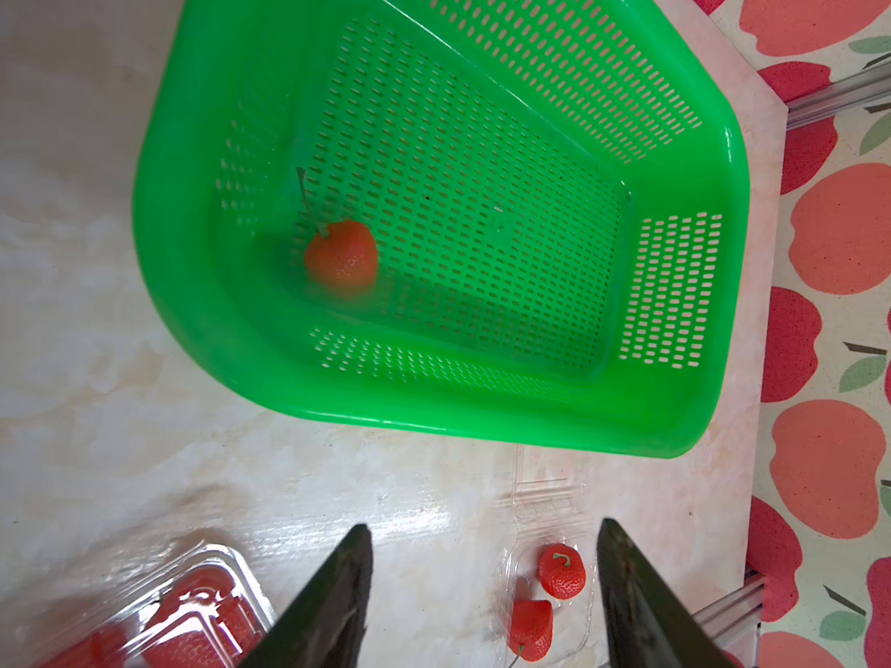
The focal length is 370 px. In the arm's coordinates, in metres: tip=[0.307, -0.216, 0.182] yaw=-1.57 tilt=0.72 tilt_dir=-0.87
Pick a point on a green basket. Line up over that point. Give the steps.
Green basket: pixel (525, 137)
Going straight down, the gripper lands at: (332, 406)
Offset right in the image ≈ 0.148 m
Offset up in the image ≈ 0.187 m
Image right, in the arm's axes = (cos(yaw), sin(yaw)) = (cos(-1.57), sin(-1.57)) = (0.001, -1.000)
Image up, in the arm's axes = (-sin(yaw), cos(yaw)) = (1.000, 0.001)
Move = offset right × image right + offset up × image up = 0.148 × (0.001, -1.000) + 0.187 × (1.000, 0.001) = (0.187, -0.148) m
Goal = tip + move = (0.307, -0.216) + (0.187, -0.148) = (0.494, -0.364) m
Length of the move = √(0.187² + (-0.148)²) = 0.238 m
Lined up before moving (within 0.02 m)? 0.238 ≥ 0.02, so no
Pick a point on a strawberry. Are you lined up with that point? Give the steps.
Strawberry: pixel (562, 574)
Going straight down, the gripper lands at: (332, 406)
Offset right in the image ≈ 0.175 m
Offset up in the image ≈ -0.150 m
Image right, in the arm's axes = (cos(yaw), sin(yaw)) = (cos(-1.57), sin(-1.57)) = (0.001, -1.000)
Image up, in the arm's axes = (-sin(yaw), cos(yaw)) = (1.000, 0.001)
Move = offset right × image right + offset up × image up = 0.175 × (0.001, -1.000) + (-0.150) × (1.000, 0.001) = (-0.150, -0.175) m
Goal = tip + move = (0.307, -0.216) + (-0.150, -0.175) = (0.157, -0.391) m
Length of the move = √((-0.150)² + (-0.175)²) = 0.230 m
Lined up (within 0.02 m)? 0.230 ≥ 0.02, so no
